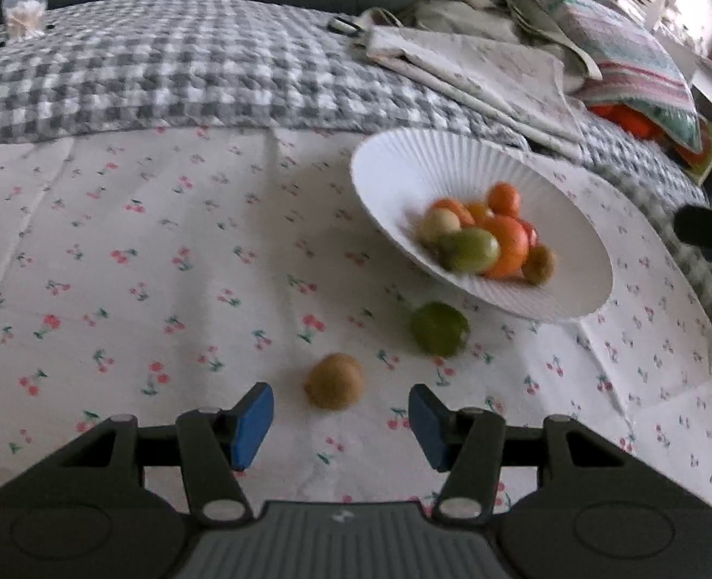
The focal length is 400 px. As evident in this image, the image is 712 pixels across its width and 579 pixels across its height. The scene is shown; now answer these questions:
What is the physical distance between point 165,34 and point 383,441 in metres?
0.44

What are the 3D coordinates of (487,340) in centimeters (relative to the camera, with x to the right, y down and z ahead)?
(8.3, 3.2, 24.3)

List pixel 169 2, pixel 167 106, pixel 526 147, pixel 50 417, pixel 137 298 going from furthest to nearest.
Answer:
pixel 169 2
pixel 526 147
pixel 167 106
pixel 137 298
pixel 50 417

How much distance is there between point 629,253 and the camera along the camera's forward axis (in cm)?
34.8

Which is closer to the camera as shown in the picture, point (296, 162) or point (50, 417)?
point (50, 417)

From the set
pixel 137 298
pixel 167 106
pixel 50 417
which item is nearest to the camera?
pixel 50 417

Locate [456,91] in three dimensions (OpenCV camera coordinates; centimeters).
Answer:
(11.8, -22.9, 41.6)

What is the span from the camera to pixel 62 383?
0.16m

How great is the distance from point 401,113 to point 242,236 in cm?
23.1

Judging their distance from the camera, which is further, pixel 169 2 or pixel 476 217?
pixel 169 2

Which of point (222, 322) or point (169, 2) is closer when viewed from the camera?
point (222, 322)

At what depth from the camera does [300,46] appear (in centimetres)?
39.9

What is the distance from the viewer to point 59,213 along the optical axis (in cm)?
23.1

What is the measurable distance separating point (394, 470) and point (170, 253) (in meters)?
0.18

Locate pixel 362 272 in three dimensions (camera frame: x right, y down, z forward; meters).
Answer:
(0.004, -0.011, 0.258)

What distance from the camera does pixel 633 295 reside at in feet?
1.04

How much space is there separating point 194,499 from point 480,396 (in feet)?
0.60

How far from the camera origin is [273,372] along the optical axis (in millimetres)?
195

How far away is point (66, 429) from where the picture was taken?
146 millimetres

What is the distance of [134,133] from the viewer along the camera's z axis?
1.005 ft

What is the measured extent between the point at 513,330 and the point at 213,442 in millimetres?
220

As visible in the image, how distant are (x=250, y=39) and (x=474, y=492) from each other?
46.0 cm

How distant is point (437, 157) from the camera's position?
1.095 feet
